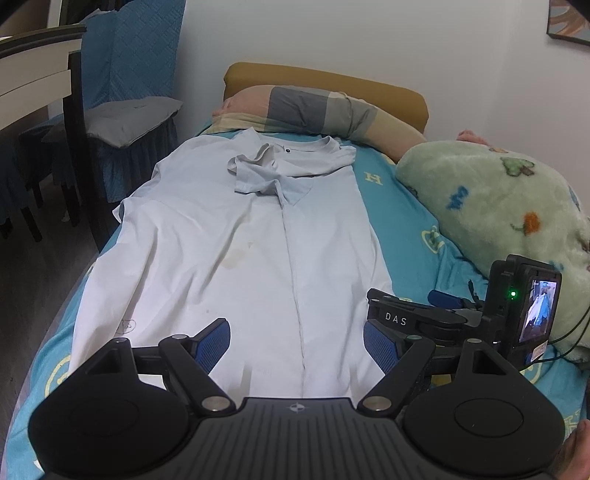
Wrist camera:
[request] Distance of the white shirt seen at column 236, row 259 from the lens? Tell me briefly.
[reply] Looks like 31.2 centimetres.
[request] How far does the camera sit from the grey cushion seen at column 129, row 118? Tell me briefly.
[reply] Roughly 66.1 centimetres from the viewpoint.
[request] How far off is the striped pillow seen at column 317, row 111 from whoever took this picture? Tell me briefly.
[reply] Maybe 69.7 centimetres.
